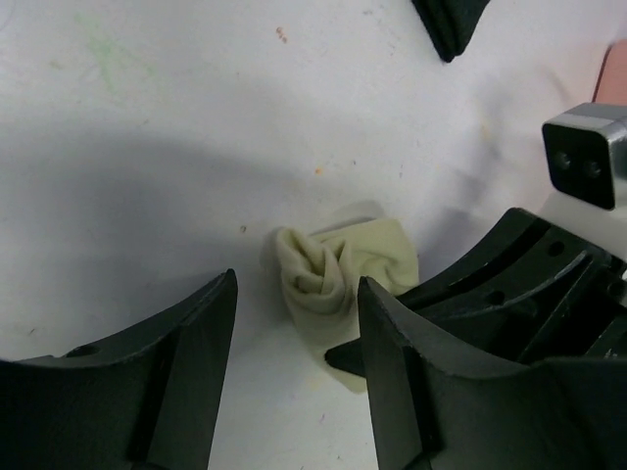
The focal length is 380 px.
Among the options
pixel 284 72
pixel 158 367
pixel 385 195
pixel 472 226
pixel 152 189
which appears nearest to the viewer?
pixel 158 367

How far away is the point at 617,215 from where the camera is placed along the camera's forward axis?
17.4 cm

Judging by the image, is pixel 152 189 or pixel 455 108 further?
pixel 455 108

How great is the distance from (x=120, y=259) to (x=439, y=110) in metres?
0.180

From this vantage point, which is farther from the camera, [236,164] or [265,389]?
[265,389]

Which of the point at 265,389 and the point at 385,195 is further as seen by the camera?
the point at 385,195

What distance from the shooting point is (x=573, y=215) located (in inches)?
7.47

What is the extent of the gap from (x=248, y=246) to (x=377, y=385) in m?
0.078

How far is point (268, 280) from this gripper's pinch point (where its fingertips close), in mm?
22

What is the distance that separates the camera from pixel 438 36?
19.4cm

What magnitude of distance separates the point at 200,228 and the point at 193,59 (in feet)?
0.191

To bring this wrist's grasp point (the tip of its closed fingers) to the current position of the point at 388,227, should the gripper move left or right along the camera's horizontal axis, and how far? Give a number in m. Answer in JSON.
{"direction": "right", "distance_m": 0.043}

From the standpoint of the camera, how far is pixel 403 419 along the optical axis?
7.4 centimetres

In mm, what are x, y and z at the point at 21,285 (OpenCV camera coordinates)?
(-85, 14, 111)

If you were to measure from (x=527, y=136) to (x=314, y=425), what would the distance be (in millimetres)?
257

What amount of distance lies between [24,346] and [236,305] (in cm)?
6.7

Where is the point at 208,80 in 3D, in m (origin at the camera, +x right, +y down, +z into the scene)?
(-0.036, -0.054, 0.132)

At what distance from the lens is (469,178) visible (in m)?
0.252

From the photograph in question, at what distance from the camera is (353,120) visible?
17.7 centimetres

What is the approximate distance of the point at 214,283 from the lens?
130 mm

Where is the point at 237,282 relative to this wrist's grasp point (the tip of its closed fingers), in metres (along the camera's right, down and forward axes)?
(-0.025, 0.001, 0.008)

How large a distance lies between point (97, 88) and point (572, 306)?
0.197 m

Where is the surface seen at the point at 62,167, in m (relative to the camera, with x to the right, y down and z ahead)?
(-0.073, -0.020, 0.111)

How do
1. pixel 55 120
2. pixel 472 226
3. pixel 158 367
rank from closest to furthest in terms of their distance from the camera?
1. pixel 158 367
2. pixel 55 120
3. pixel 472 226

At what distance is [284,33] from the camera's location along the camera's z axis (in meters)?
0.146

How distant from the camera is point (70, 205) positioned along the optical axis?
11.4cm

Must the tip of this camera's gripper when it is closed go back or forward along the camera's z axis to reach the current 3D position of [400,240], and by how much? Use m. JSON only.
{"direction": "forward", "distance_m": 0.043}
